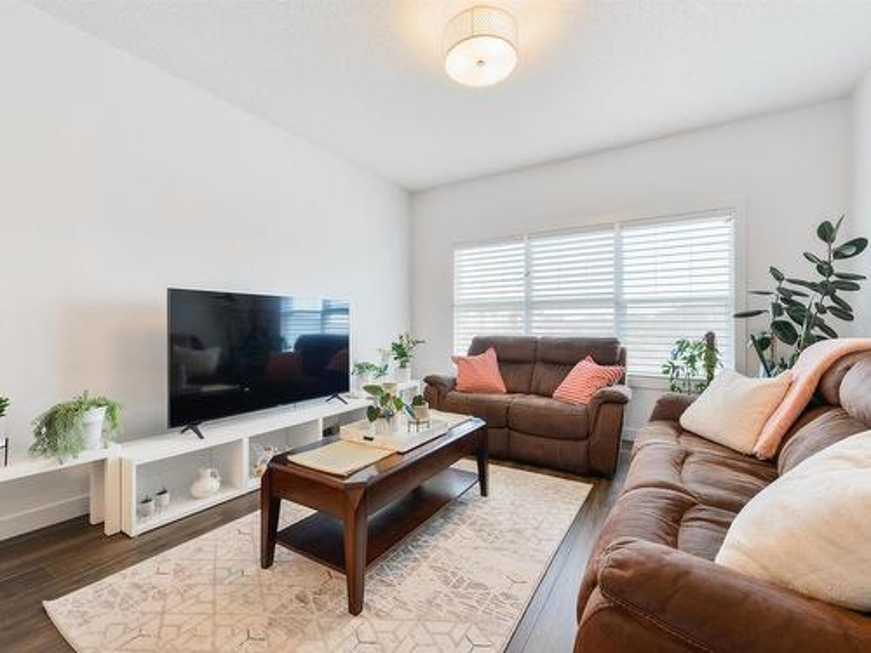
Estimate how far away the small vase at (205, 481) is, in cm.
250.0
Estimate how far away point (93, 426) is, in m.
2.103
